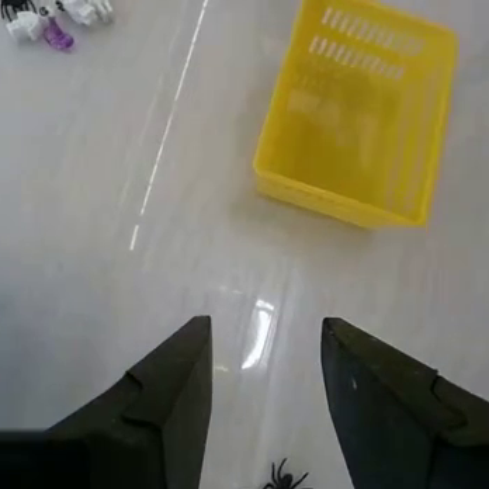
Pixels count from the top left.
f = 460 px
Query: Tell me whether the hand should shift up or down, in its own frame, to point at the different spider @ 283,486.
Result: down
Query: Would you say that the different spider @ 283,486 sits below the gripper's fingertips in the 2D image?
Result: yes
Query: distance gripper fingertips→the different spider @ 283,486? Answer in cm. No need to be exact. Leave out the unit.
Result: 21
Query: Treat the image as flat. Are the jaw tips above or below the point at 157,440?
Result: above
